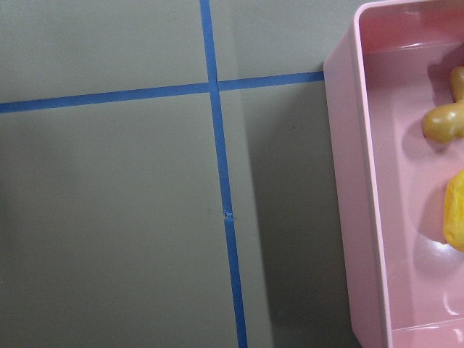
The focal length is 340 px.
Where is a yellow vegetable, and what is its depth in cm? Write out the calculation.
Position in the image: (453, 210)
Opposite edges: (453, 177), (453, 247)
Apparent size = 247 - 177 = 70 px
Real size ≈ 7.2 cm
Distance = focal length × real size / apparent size = 340 × 7.2 / 70 = 35.0 cm
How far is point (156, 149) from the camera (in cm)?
35.2
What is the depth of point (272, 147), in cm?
35.7
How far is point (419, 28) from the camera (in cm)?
31.1
